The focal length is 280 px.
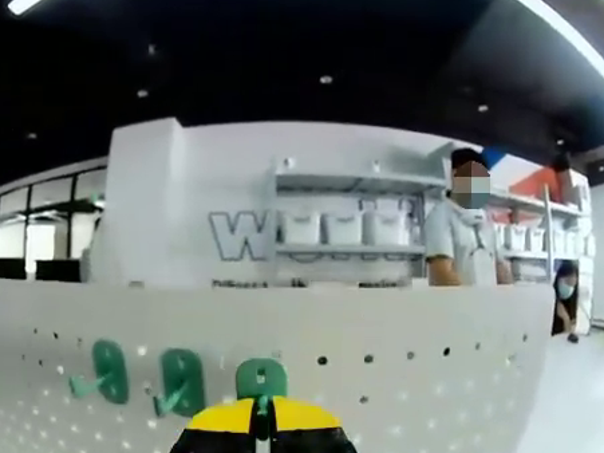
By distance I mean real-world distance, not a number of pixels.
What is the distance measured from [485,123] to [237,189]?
9.133 feet

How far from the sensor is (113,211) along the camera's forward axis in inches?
91.74

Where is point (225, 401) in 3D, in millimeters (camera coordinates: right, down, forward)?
(-41, 97, 133)

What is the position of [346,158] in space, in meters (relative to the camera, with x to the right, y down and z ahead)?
(0.449, -0.679, 2.772)

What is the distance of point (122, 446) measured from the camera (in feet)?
0.400

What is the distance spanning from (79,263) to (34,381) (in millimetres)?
2965

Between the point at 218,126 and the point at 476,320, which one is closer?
the point at 476,320

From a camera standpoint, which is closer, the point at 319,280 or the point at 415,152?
the point at 319,280

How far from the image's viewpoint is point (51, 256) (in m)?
2.855

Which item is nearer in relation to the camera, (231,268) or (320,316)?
(320,316)

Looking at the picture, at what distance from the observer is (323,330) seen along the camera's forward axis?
0.142 meters

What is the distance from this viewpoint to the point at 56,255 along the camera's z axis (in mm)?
2863

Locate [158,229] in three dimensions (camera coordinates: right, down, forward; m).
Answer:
(-1.302, 0.003, 2.372)

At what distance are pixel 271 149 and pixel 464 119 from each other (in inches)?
82.32

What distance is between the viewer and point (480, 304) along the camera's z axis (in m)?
0.150

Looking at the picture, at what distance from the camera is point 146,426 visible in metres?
0.126

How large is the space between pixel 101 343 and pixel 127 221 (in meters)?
2.677

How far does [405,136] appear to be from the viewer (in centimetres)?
283.4

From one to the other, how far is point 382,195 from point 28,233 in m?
4.930

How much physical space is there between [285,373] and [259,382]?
1.5 cm

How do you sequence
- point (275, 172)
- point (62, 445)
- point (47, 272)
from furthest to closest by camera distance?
point (47, 272), point (275, 172), point (62, 445)

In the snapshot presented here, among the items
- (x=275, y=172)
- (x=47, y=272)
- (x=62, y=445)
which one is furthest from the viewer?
(x=47, y=272)

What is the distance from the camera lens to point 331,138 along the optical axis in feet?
9.148
